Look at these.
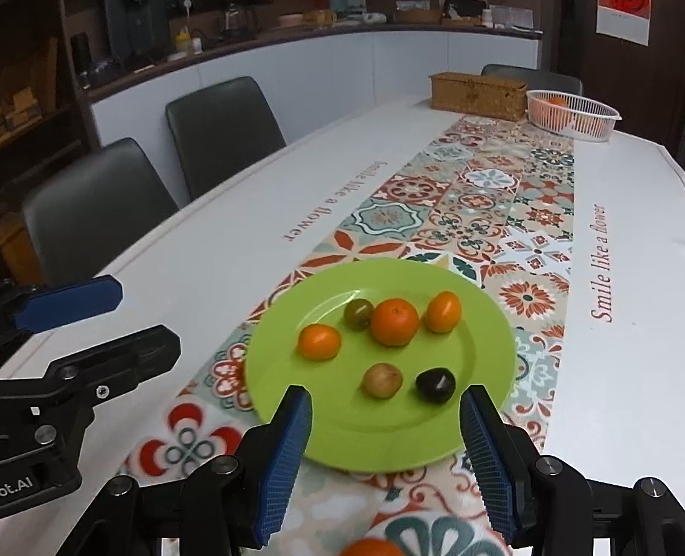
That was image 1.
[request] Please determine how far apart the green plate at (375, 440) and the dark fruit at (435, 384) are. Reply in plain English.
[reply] Roughly 5.8 centimeters.
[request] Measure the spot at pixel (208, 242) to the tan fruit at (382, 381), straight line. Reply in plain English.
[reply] It's about 34.3 centimeters.
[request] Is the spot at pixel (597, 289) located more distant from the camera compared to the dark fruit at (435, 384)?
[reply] Yes
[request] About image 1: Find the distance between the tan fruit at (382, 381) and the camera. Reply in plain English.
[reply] Roughly 25.9 centimeters from the viewpoint.
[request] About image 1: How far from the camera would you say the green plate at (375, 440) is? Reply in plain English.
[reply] The camera is 23.3 centimeters from the green plate at (375, 440).
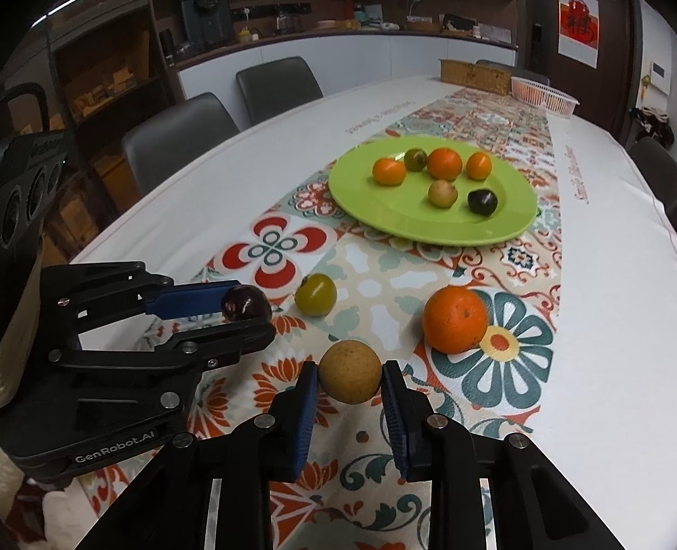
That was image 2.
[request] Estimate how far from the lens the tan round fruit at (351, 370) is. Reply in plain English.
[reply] Approximately 10.3 centimeters.
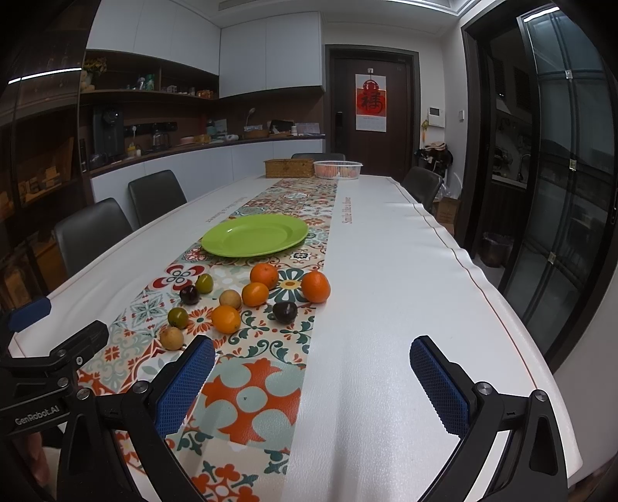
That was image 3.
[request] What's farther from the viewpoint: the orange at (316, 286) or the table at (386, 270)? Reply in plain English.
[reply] That would be the table.
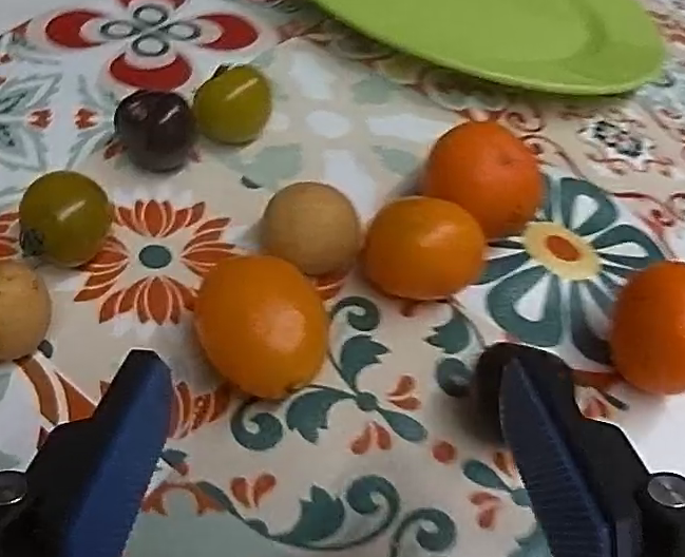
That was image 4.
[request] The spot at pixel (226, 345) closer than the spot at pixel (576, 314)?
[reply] Yes
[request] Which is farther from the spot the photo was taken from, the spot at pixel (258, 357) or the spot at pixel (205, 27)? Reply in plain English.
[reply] That would be the spot at pixel (205, 27).
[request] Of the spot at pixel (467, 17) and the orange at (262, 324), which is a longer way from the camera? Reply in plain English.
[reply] The spot at pixel (467, 17) is further.
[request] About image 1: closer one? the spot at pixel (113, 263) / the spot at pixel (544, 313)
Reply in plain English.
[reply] Going with the spot at pixel (544, 313).
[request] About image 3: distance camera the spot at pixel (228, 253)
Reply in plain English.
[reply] Approximately 38.8 centimeters.
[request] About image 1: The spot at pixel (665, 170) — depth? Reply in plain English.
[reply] Somewhere near 58.8 centimeters.
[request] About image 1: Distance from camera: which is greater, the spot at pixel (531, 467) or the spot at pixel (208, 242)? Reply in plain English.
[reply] It would be the spot at pixel (208, 242).
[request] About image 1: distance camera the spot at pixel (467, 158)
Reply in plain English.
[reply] Somewhere near 62.7 centimeters.
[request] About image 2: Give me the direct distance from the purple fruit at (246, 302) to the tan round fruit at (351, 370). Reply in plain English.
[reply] Roughly 6.3 centimeters.
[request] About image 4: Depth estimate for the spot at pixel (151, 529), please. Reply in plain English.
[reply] Maybe 13.8 centimeters.
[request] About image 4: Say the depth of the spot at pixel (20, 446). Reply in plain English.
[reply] 14.2 centimeters from the camera.
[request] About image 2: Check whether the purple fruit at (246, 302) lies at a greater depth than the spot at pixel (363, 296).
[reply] No
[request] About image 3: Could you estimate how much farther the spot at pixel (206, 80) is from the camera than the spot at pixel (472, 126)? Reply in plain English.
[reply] Roughly 27.7 centimeters farther from the camera.
